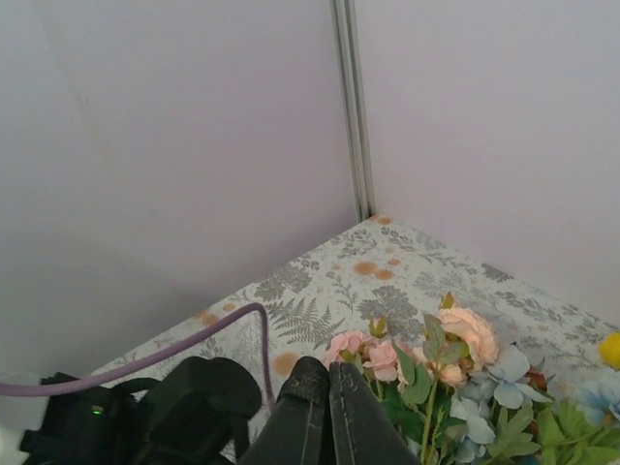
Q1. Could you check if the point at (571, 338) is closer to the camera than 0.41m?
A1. Nope

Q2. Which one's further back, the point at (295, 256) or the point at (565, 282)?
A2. The point at (295, 256)

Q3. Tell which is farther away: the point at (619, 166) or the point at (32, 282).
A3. The point at (32, 282)

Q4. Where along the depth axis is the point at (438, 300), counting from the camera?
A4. 0.657m

